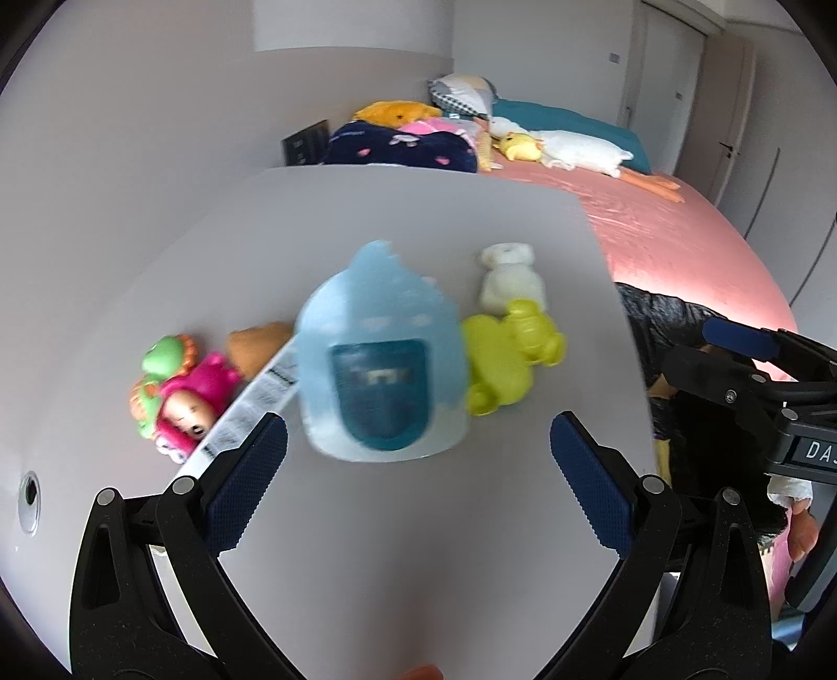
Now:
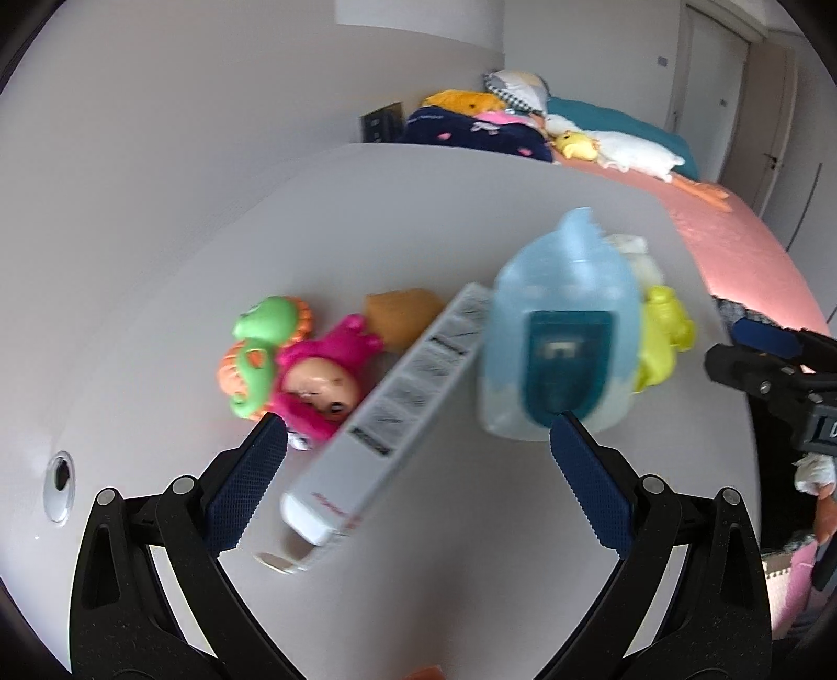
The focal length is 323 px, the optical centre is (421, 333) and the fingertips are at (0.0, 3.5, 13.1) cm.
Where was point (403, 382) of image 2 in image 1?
[243, 409]
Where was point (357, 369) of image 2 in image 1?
[214, 397]
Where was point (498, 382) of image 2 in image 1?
[316, 410]
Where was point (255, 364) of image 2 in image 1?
[150, 394]
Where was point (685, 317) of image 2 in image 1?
[554, 329]
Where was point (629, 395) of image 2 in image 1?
[466, 418]
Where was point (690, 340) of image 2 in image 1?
[560, 354]
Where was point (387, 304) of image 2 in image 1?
[243, 340]
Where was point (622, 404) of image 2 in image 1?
[458, 427]
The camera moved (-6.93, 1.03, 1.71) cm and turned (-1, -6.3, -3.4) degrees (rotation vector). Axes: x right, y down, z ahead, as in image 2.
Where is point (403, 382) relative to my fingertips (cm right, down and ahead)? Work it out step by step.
Same point in image 1: (243, 409)
Lens distortion: too large to triangulate
Depth ≈ 13.2 cm
Right of the camera = (x − centre x) × depth / focal length = (403 − 421) × 13.2 / 323 = -0.7 cm
Down from the camera = (y − centre y) × depth / focal length = (382 − 333) × 13.2 / 323 = 2.0 cm
Offset = (right, down, depth) − fingertips = (-0.7, 2.0, 13.2) − (0.0, 3.5, 13.1) = (-0.7, -1.5, 0.1) cm
Would closing now pinch that exact spot? maybe
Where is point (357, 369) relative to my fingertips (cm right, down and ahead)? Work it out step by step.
Same point in image 1: (214, 397)
Lens distortion: too large to triangulate
Depth ≈ 14.8 cm
Right of the camera = (x − centre x) × depth / focal length = (357 − 421) × 14.8 / 323 = -2.9 cm
Down from the camera = (y − centre y) × depth / focal length = (369 − 333) × 14.8 / 323 = 1.6 cm
Offset = (right, down, depth) − fingertips = (-2.9, 1.6, 14.8) − (0.0, 3.5, 13.1) = (-2.9, -1.9, 1.7) cm
Would closing now pinch that exact spot? no
